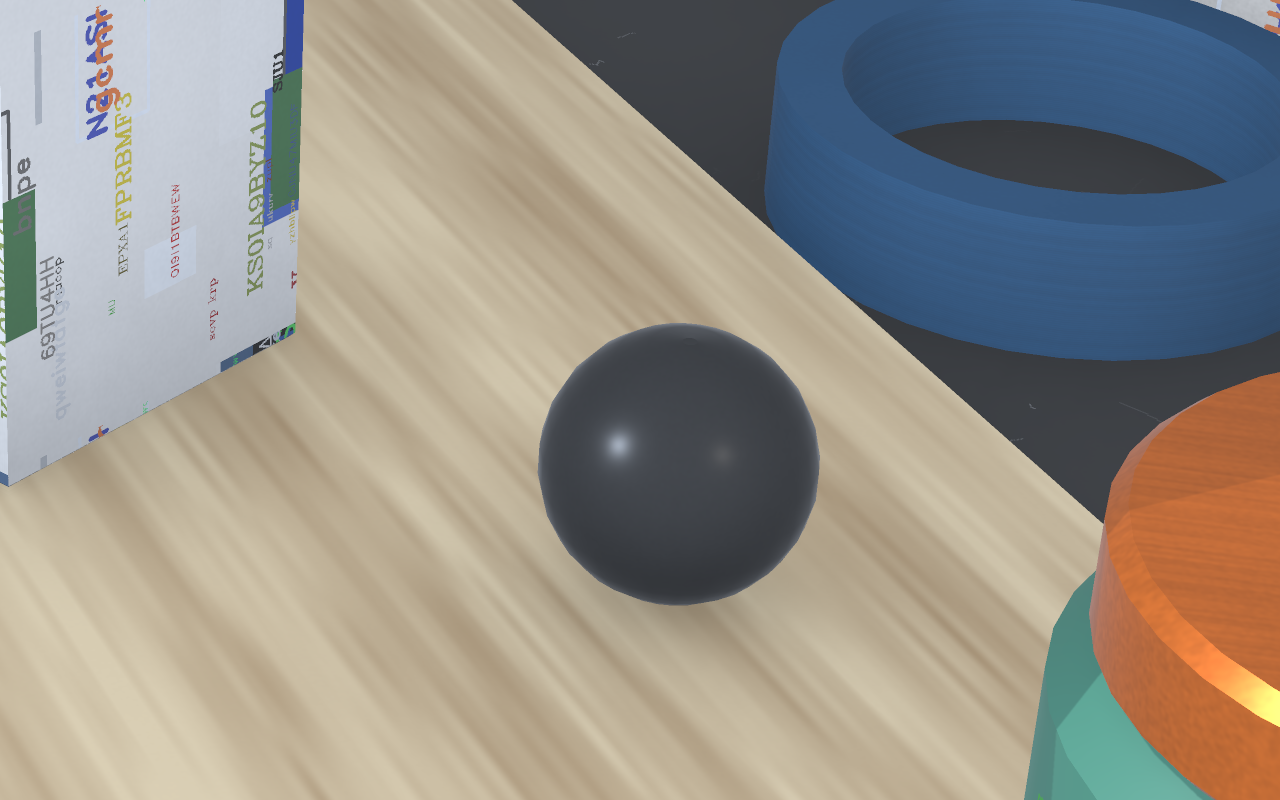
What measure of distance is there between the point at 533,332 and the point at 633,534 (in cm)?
8.7

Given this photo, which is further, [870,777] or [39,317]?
[39,317]

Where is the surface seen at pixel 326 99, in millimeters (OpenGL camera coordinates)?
(-53, 51, -596)

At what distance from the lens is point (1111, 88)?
62.7 cm

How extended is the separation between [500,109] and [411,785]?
19.2cm

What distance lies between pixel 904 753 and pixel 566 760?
1.69 inches

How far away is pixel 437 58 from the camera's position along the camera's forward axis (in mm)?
614

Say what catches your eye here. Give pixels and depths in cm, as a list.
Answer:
- ball [678,464]: 44.7 cm

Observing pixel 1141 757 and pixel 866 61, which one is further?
pixel 866 61

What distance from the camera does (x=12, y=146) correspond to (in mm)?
458

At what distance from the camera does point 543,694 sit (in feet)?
1.479

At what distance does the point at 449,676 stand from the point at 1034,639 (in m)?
0.079

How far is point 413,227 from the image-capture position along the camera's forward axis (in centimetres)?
55.9

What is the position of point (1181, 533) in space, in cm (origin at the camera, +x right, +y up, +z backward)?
(5.1, -1.3, -33.5)

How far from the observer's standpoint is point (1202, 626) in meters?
0.321

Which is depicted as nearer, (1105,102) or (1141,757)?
(1141,757)

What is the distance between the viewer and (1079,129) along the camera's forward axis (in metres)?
0.632

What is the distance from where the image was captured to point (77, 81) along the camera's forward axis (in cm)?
46.4
